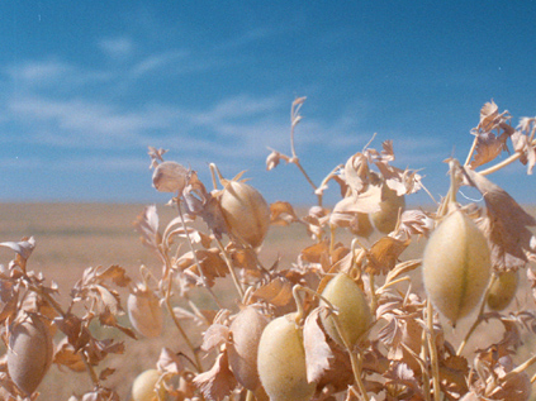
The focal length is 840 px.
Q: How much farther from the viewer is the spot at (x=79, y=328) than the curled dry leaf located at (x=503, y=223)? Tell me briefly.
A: Close to 4.5 cm.
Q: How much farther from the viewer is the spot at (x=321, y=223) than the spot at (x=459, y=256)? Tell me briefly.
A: Close to 8.6 cm.
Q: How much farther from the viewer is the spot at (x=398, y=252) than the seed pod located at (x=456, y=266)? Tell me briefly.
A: Close to 4.6 cm.
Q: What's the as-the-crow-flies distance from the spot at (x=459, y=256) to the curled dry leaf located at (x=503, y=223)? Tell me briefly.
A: Around 1.6 cm, point to point.
